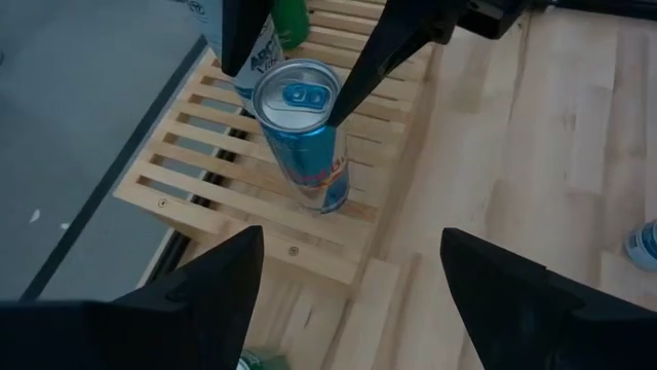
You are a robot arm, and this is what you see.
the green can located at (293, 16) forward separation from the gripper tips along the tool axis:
287 millimetres
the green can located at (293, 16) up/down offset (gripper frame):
up by 105 millimetres
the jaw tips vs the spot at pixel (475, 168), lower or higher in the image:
lower
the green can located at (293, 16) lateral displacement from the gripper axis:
left by 50 millimetres
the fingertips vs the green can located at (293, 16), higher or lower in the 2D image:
lower
